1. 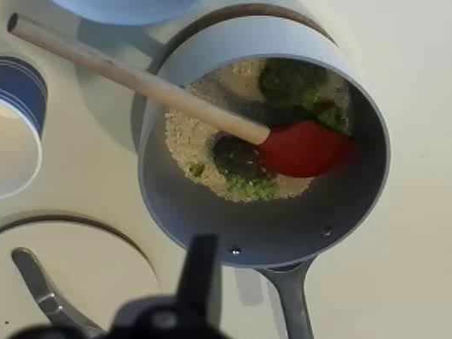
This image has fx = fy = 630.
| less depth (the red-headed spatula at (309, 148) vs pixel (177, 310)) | pixel (177, 310) |
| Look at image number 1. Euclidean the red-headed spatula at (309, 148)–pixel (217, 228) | 0.115m |
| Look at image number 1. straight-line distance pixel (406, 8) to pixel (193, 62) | 0.219m |
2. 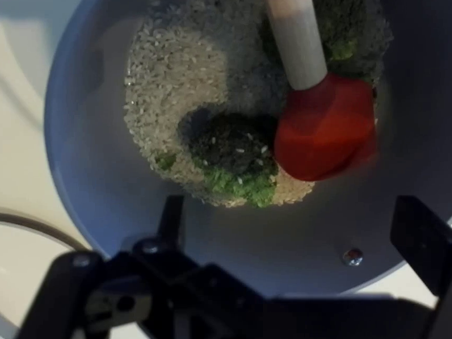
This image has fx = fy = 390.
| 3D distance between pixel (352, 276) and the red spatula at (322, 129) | 0.093m |
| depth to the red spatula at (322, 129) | 0.210m |
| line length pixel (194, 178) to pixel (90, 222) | 0.108m |
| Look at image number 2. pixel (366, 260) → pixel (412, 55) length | 0.126m |
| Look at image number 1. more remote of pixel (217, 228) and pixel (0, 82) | pixel (217, 228) |
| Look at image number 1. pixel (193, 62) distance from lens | 0.459m |
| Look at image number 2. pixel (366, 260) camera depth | 0.237m |
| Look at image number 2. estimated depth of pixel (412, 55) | 0.231m |
